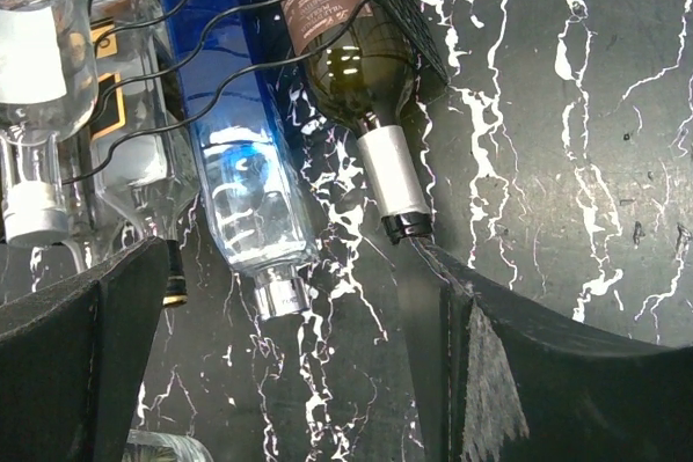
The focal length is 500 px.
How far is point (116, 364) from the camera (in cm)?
10.8
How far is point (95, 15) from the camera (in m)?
0.416
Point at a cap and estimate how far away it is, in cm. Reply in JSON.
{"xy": [36, 221], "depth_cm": 28.4}
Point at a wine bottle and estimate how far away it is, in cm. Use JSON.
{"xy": [16, 67], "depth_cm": 29.9}
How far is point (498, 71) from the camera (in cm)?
33.5
